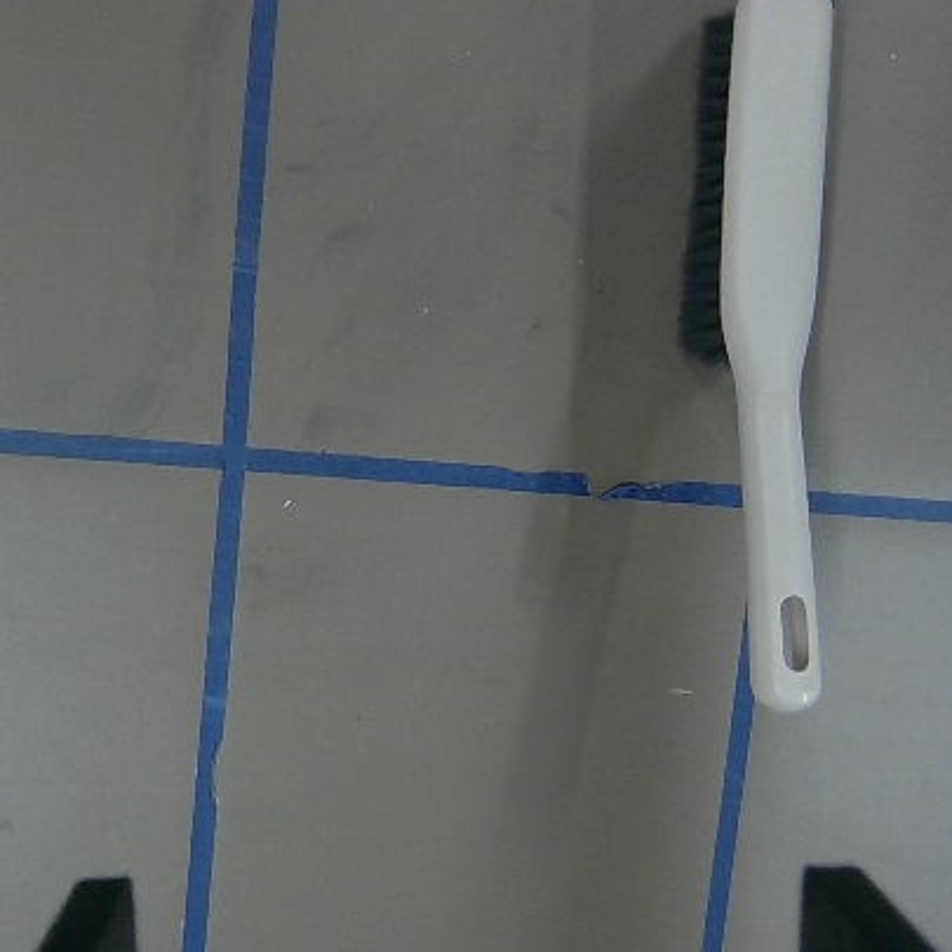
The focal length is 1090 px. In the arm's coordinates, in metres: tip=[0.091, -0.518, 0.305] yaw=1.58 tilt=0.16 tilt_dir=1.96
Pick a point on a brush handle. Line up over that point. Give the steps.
Brush handle: pixel (781, 41)
Where the gripper would land: (310, 611)
Offset right in the picture: about 0.179 m
Offset up in the picture: about 0.218 m
Picture right, in the arm's axes = (cos(yaw), sin(yaw)) = (cos(1.58), sin(1.58)) = (-0.009, 1.000)
Picture up, in the arm's axes = (-sin(yaw), cos(yaw)) = (-1.000, -0.009)
Move = offset right * picture right + offset up * picture up = 0.179 * (-0.009, 1.000) + 0.218 * (-1.000, -0.009) = (-0.220, 0.177) m
Goal = tip + move = (0.091, -0.518) + (-0.220, 0.177) = (-0.129, -0.341) m
Distance to move = sqrt((-0.220)^2 + 0.177^2) = 0.282 m
Lined up already (within 0.02 m)? 0.282 >= 0.02, so no
